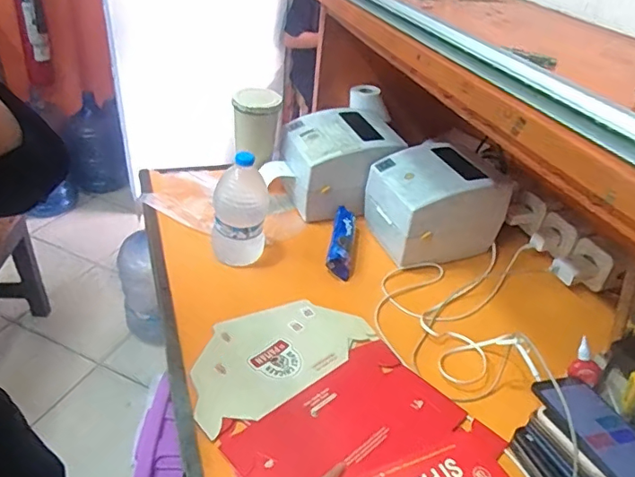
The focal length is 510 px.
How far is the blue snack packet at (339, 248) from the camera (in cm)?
96.6
